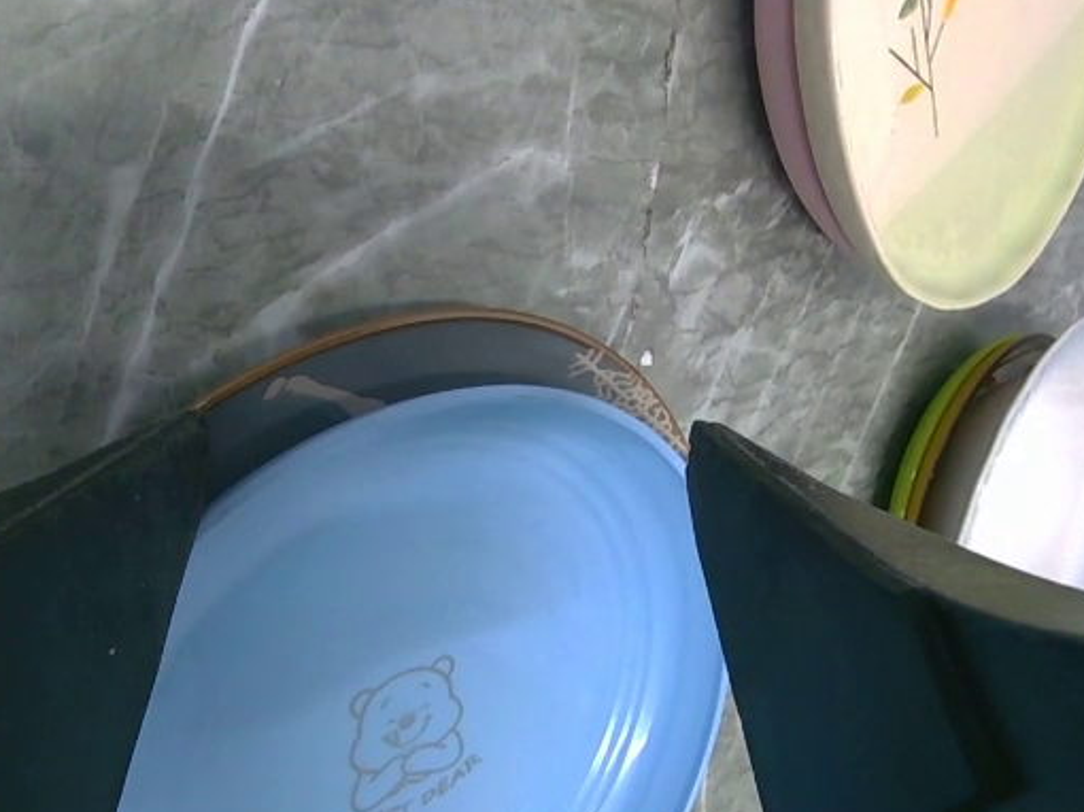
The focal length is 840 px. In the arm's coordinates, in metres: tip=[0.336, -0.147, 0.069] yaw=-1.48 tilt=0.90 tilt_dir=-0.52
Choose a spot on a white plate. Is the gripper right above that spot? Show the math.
White plate: pixel (1051, 485)
Spot straight below the gripper: (356, 395)
Error right in the image ≈ 0.362 m
Error up in the image ≈ -0.094 m
Image right, in the arm's axes = (cos(yaw), sin(yaw)) = (cos(-1.48), sin(-1.48)) = (0.091, -0.996)
Image up, in the arm's axes = (-sin(yaw), cos(yaw)) = (0.996, 0.091)
Move = error right · image right + error up · image up = 0.362 · (0.091, -0.996) + (-0.094) · (0.996, 0.091) = (-0.061, -0.369) m
Target = tip + move = (0.336, -0.147) + (-0.061, -0.369) = (0.275, -0.516) m
Distance to move = √((-0.061)² + (-0.369)²) = 0.374 m
Lined up (within 0.02 m)? 0.374 ≥ 0.02, so no
